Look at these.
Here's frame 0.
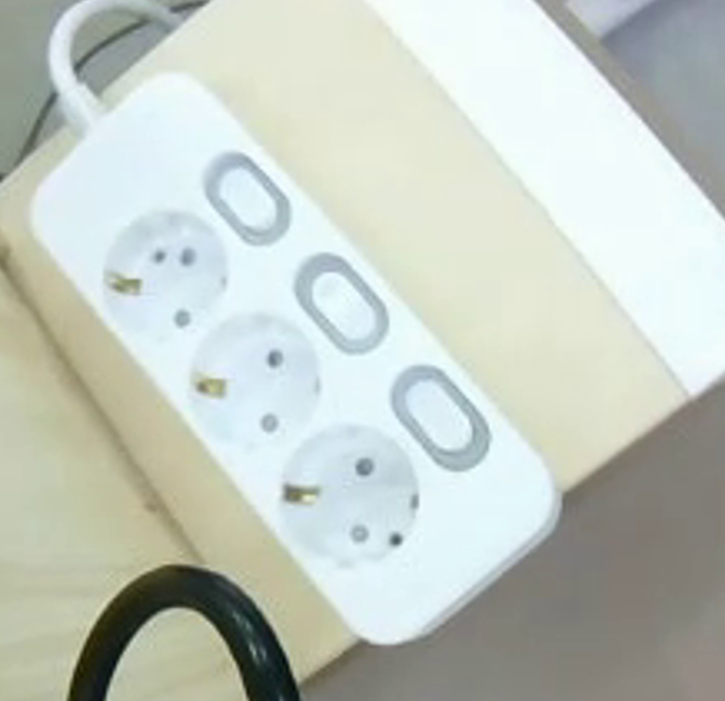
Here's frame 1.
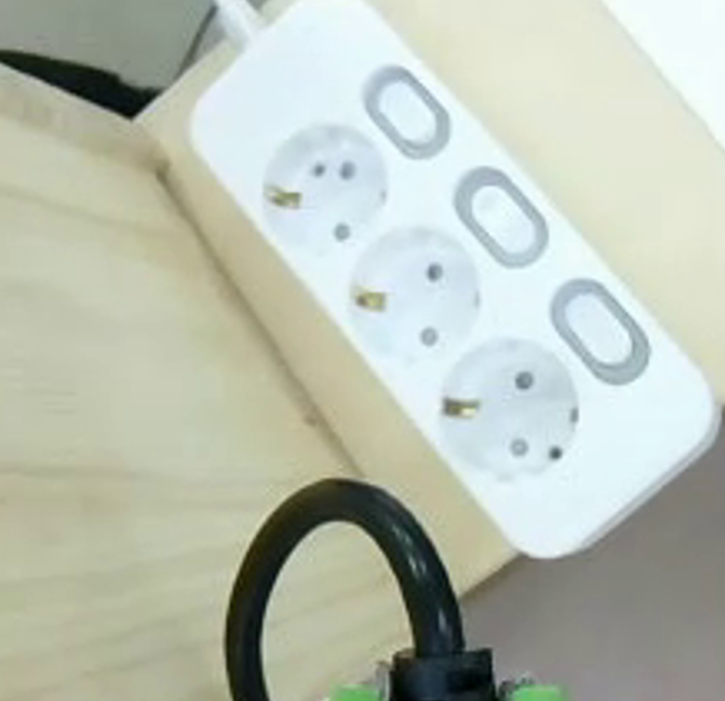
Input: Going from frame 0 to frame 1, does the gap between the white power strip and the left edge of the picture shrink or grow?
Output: Grow
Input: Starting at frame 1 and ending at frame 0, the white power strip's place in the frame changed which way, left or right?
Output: Left
